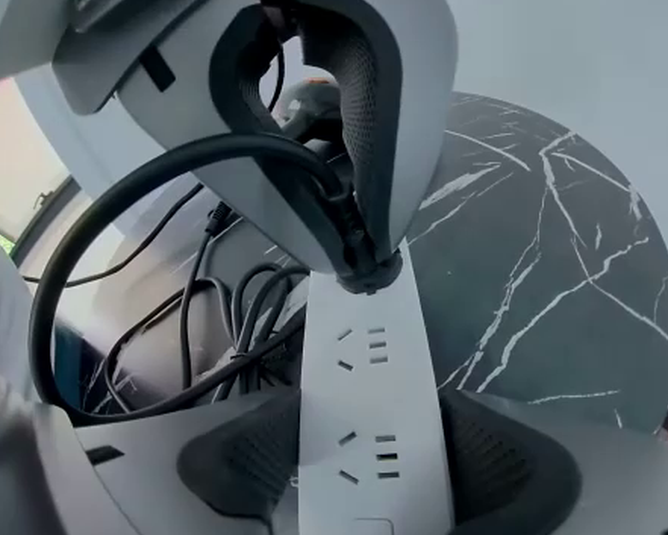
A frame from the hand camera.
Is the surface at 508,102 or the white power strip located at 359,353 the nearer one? the white power strip located at 359,353
